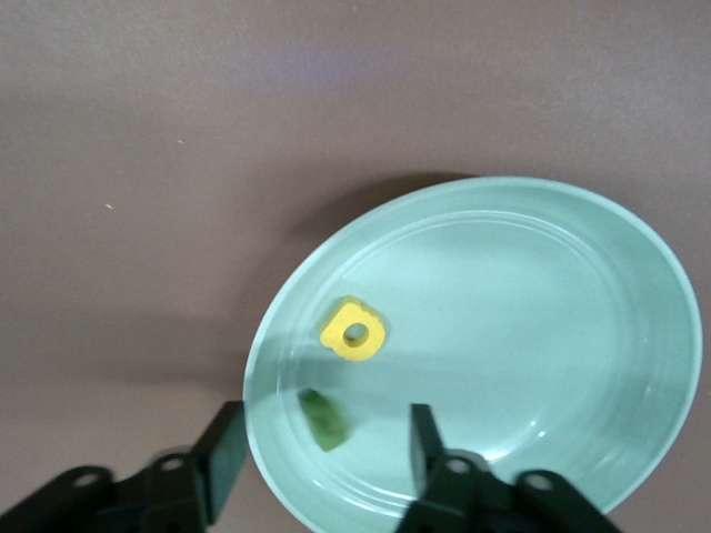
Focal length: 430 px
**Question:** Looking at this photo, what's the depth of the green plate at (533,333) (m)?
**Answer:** ~0.198m.

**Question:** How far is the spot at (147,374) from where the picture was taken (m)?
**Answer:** ~0.199m.

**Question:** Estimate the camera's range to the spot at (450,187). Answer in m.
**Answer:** ~0.152m.

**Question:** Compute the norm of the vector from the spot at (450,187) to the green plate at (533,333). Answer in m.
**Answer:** ~0.089m.

